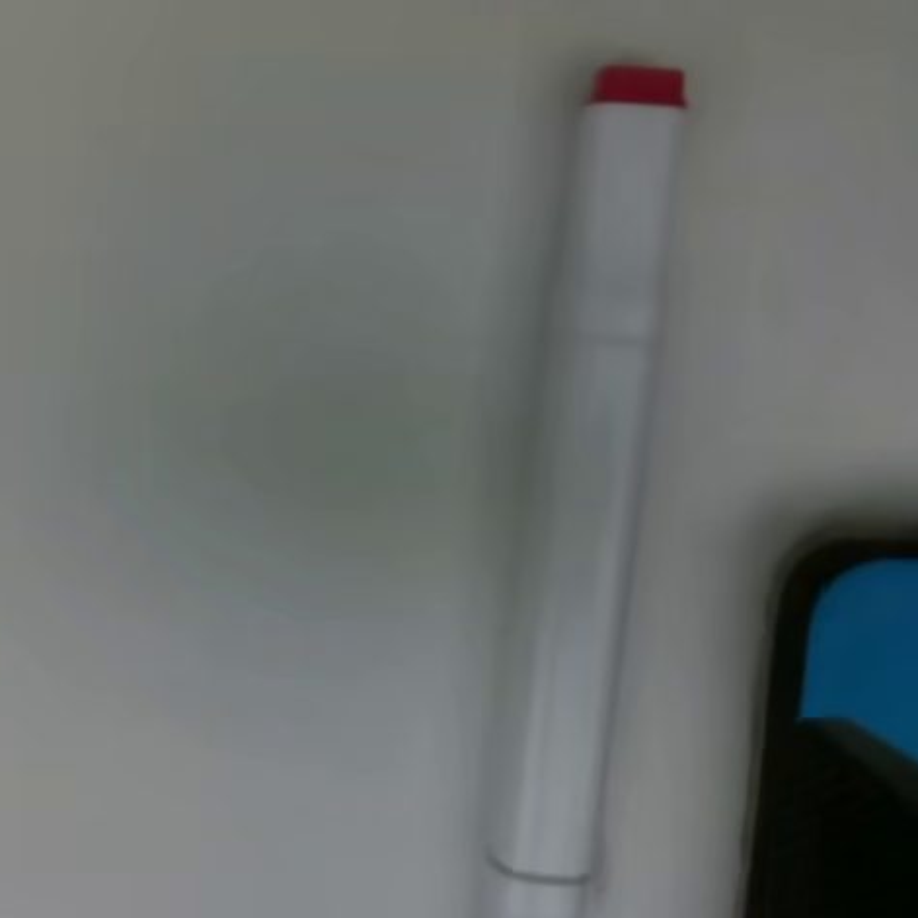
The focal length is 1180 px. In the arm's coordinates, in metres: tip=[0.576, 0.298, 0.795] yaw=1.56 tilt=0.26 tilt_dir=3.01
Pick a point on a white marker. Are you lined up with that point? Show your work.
White marker: pixel (601, 332)
Going straight down, the gripper lands at: (349, 646)
Error right in the picture ≈ 0.035 m
Error up in the picture ≈ 0.043 m
Picture right, in the arm's axes = (cos(yaw), sin(yaw)) = (cos(1.56), sin(1.56)) = (0.011, 1.000)
Picture up, in the arm's axes = (-sin(yaw), cos(yaw)) = (-1.000, 0.011)
Move = error right × picture right + error up × picture up = 0.035 × (0.011, 1.000) + 0.043 × (-1.000, 0.011) = (-0.043, 0.035) m
Target = tip + move = (0.576, 0.298) + (-0.043, 0.035) = (0.533, 0.333) m
Distance to move = √((-0.043)² + 0.035²) = 0.055 m
Lined up (within 0.02 m)? 0.055 ≥ 0.02, so no
